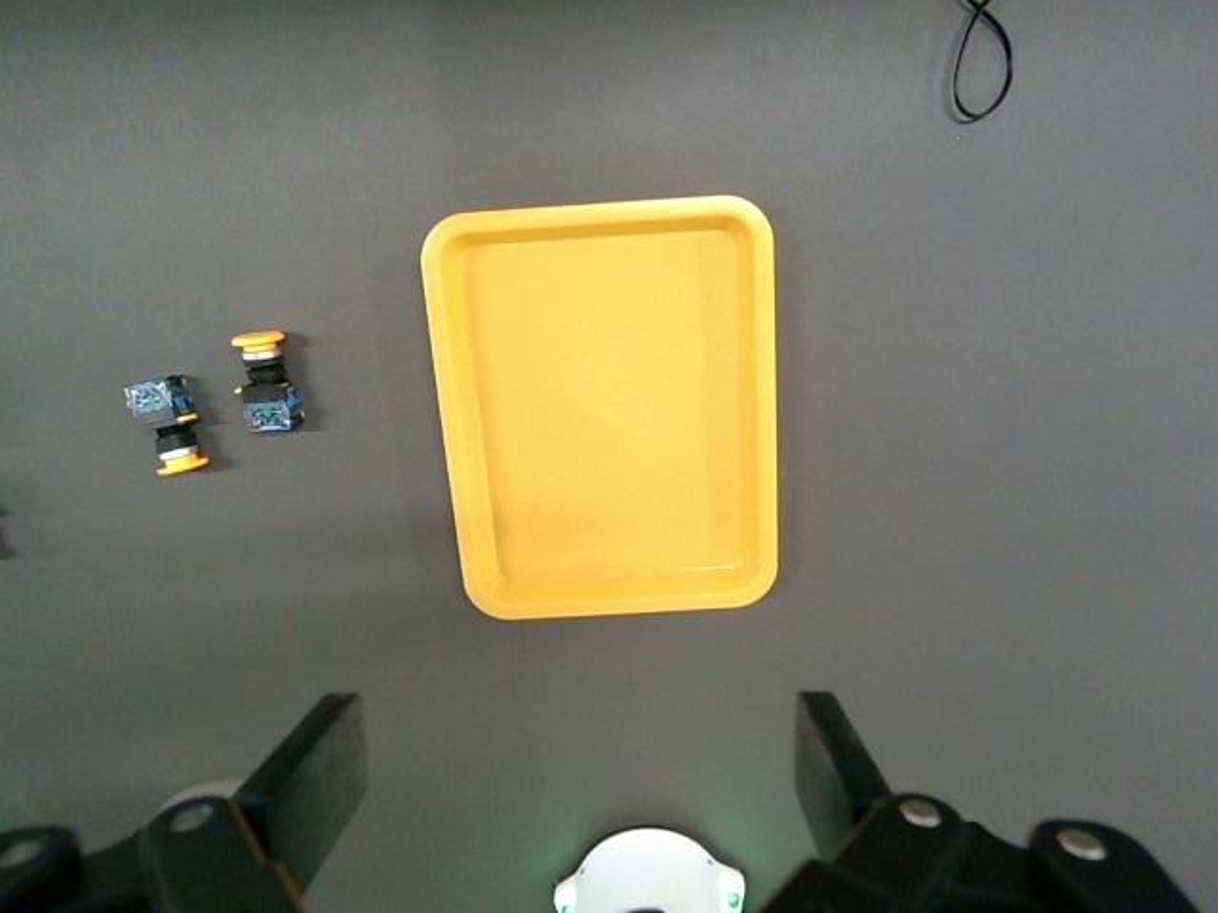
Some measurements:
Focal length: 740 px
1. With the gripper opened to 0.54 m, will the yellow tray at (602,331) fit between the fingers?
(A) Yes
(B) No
A
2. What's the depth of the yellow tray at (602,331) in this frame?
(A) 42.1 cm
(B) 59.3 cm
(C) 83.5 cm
B
